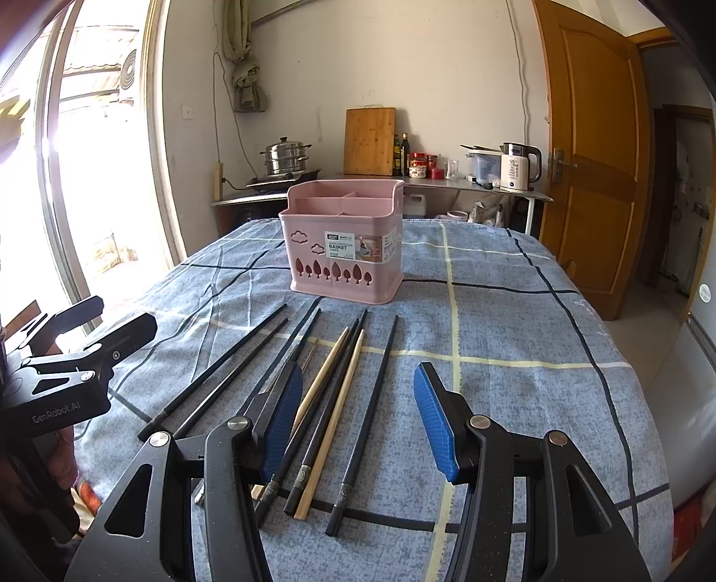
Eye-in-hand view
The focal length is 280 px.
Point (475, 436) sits 69 millimetres from the camera.
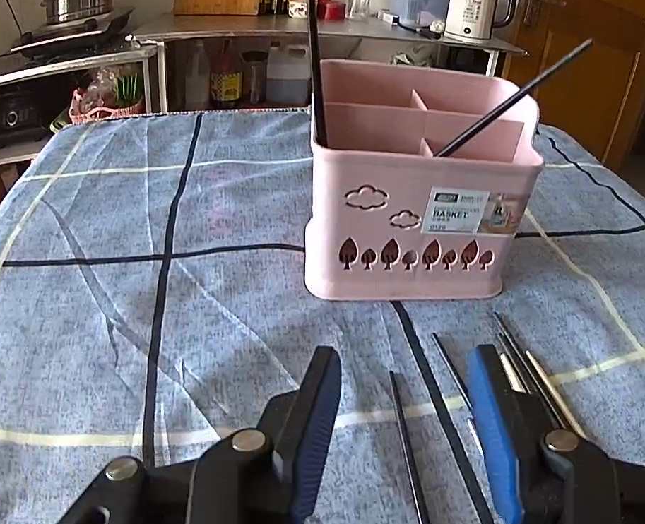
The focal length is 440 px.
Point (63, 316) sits 267 millimetres from the camera.
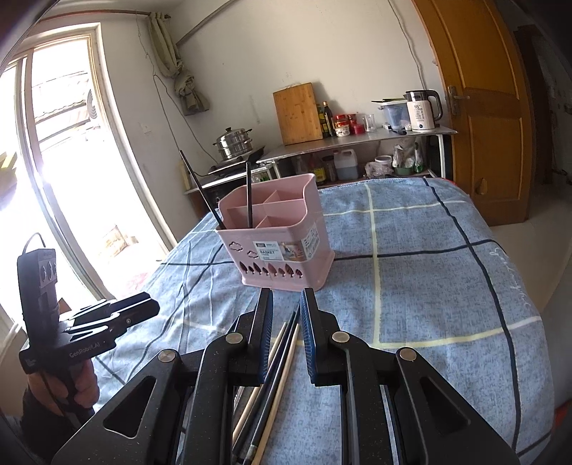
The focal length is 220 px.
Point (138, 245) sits 3045 millimetres from the camera.
